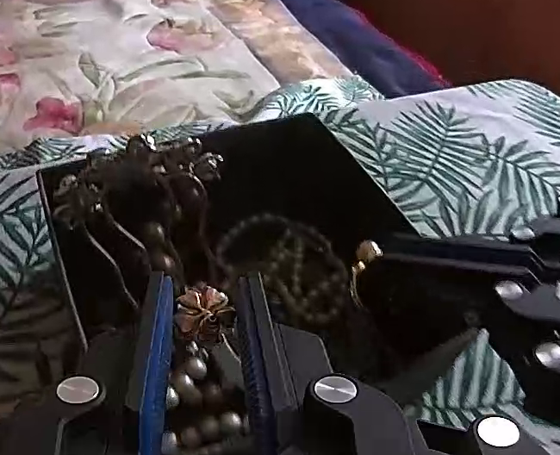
### From the camera, how far is the floral quilt at (1, 52)? Roughly is fine. Write numbers in words.
Thirty-four inches

### I'm trying to tell which is farther from the camera, the black open box at (293, 164) or the spot at (245, 48).
The spot at (245, 48)

### Tell me how far it is between the black open box at (293, 164) and the floral quilt at (1, 52). Roughly is fine. Write numbers in words.
Thirty-four inches

